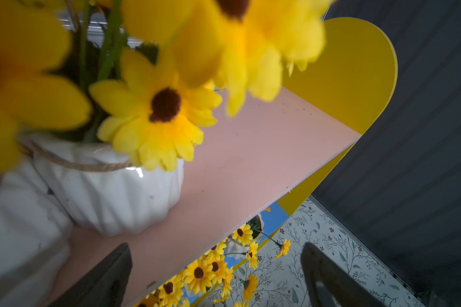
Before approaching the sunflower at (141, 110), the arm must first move 3.7 centimeters to the left and 6.6 centimeters up.
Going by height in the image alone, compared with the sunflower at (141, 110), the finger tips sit lower.
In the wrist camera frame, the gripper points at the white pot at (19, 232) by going up.
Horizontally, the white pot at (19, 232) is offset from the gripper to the left.
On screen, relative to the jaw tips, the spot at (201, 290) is lower.
